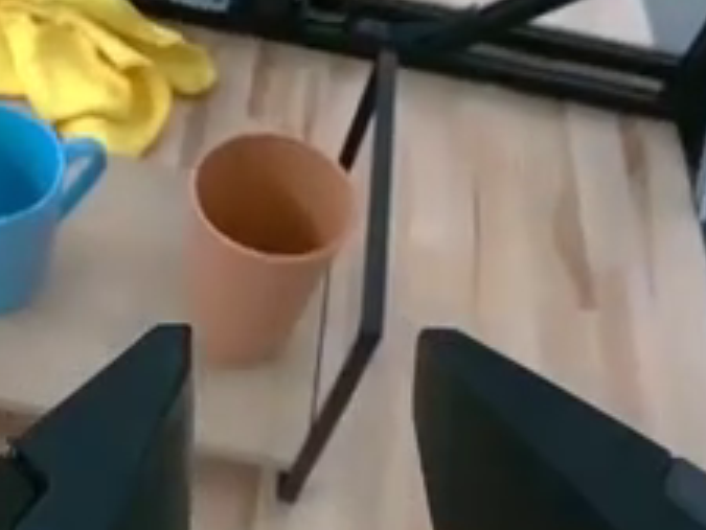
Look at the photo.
the point at (688, 453)–the yellow cloth at (83, 42) distance: 508 millimeters.
which nearer the point at (371, 105) vs the point at (412, 333): The point at (371, 105).
depth order the point at (556, 459) vs the yellow cloth at (83, 42) - farther: The yellow cloth at (83, 42).
camera-to-point at (688, 453) distance: 703 millimeters.
depth to the point at (591, 424): 84 millimeters.
the point at (302, 196) depth value: 571 millimeters.
